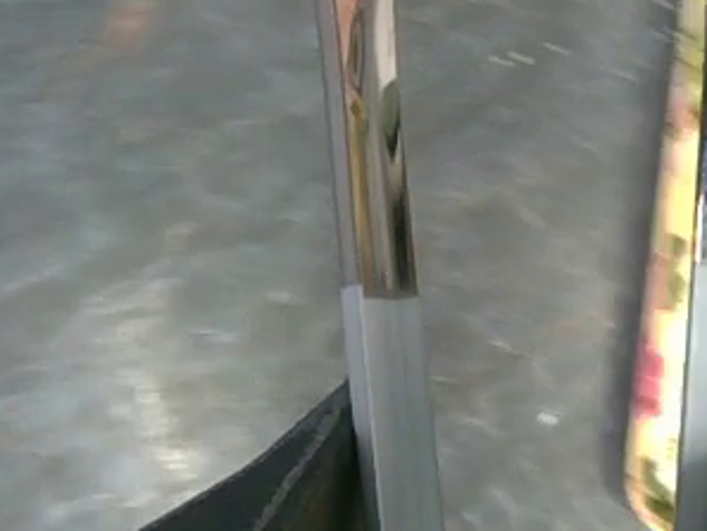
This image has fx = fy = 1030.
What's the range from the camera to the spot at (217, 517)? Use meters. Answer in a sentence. The depth of the spot at (217, 517) is 0.098 meters.
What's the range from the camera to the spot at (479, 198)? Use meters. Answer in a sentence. The depth of the spot at (479, 198) is 0.371 meters.
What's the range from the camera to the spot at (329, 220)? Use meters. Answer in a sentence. The depth of the spot at (329, 220) is 0.368 meters.
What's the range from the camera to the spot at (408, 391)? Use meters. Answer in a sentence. The depth of the spot at (408, 391) is 0.116 meters.
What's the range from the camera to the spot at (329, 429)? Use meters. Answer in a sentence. The depth of the spot at (329, 429) is 0.120 meters.
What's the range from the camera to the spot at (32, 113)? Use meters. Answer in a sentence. The depth of the spot at (32, 113) is 0.362 meters.
